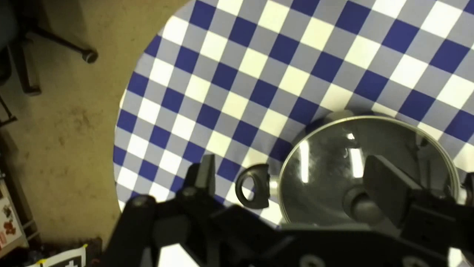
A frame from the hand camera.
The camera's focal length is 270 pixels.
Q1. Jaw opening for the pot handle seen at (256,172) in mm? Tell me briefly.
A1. I'd put it at 56 mm.

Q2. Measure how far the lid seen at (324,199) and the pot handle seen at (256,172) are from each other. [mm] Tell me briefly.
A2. It's about 123 mm.

